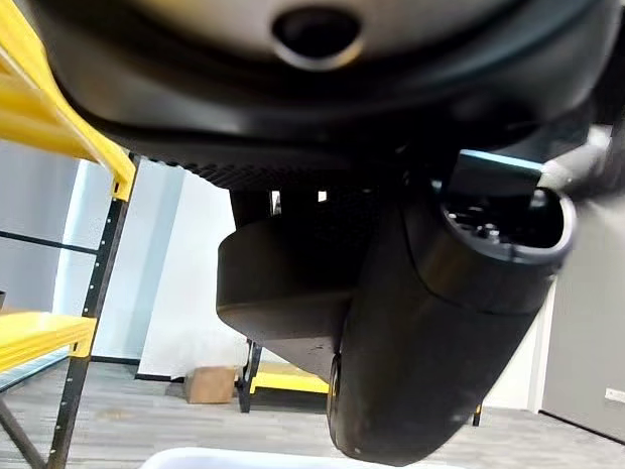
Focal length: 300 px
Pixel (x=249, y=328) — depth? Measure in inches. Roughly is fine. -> 4
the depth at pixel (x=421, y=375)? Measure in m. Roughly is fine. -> 0.07
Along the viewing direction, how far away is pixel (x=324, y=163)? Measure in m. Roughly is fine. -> 0.06
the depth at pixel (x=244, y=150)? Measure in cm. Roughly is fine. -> 6
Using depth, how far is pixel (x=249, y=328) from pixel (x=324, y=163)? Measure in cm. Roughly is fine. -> 7
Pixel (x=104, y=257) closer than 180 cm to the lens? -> yes
